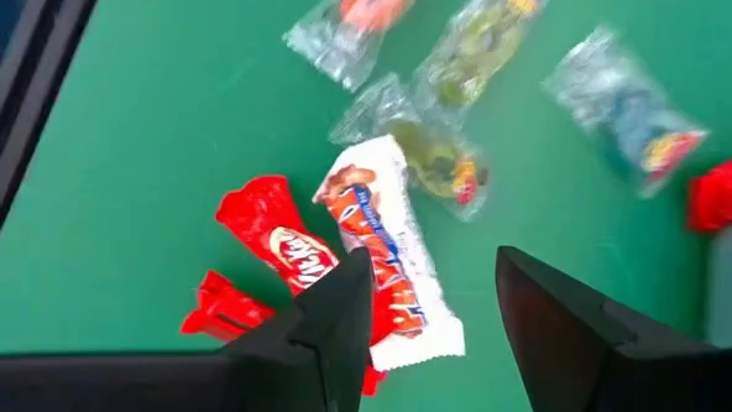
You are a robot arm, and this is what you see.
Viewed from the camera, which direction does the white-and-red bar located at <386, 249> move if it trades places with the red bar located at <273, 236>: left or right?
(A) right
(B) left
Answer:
B
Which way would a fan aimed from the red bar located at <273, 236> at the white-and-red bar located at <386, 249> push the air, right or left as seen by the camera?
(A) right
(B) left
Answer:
A
